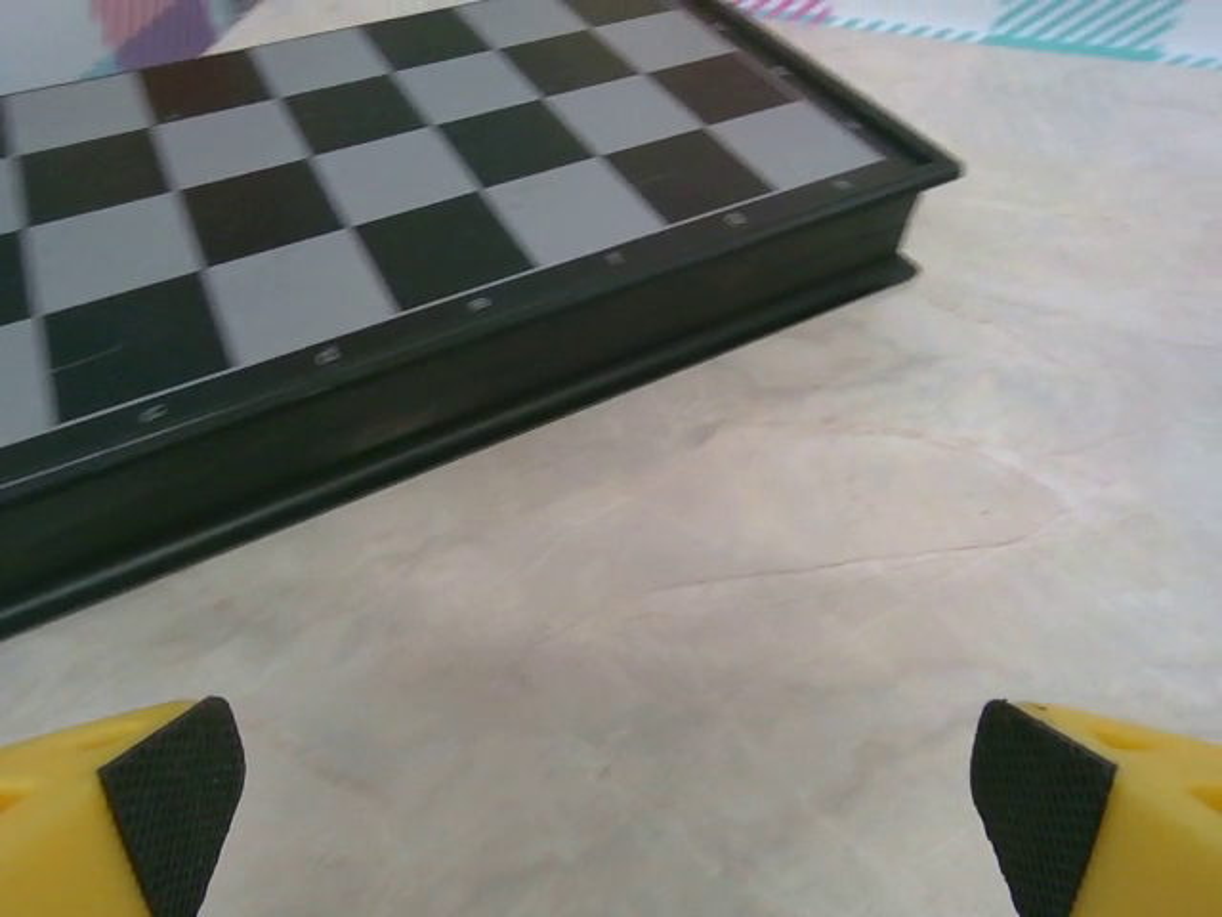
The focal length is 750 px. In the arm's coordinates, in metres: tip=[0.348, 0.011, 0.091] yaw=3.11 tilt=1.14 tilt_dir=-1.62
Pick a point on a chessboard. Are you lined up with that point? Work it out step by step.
Chessboard: pixel (312, 266)
Spot straight below the gripper: (587, 871)
Error right in the picture: about -0.075 m
Error up in the picture: about 0.134 m
Picture right, in the arm's axes = (cos(yaw), sin(yaw)) = (cos(3.11), sin(3.11)) = (-1.000, 0.032)
Picture up, in the arm's axes = (-sin(yaw), cos(yaw)) = (-0.032, -1.000)
Move = error right * picture right + error up * picture up = -0.075 * (-1.000, 0.032) + 0.134 * (-0.032, -1.000) = (0.071, -0.136) m
Goal = tip + move = (0.348, 0.011) + (0.071, -0.136) = (0.419, -0.125) m
Length of the move = sqrt(0.071^2 + (-0.136)^2) = 0.153 m
Lined up (within 0.02 m)? 0.153 >= 0.02, so no
